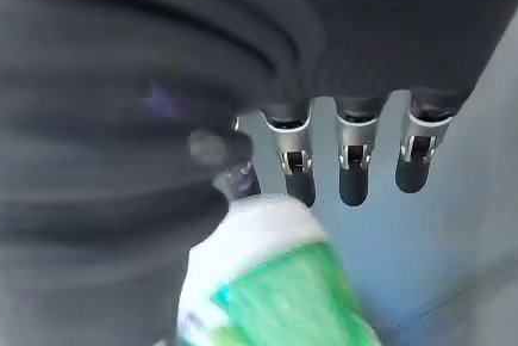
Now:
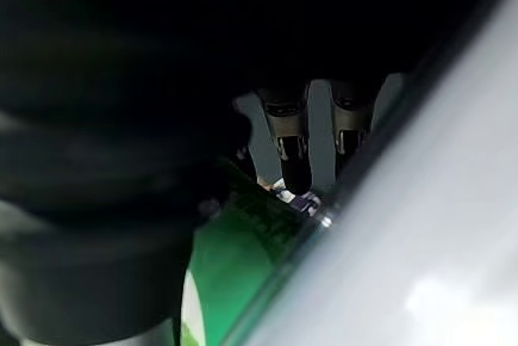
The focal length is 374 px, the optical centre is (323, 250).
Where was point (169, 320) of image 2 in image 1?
on the gripper
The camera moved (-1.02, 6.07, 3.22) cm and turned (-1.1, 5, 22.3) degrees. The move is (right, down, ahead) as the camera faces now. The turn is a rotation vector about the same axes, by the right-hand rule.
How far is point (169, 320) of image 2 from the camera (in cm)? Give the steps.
Same point in image 1: it moves with the camera, so can't triangulate
Estimated depth ~ 6.5 cm
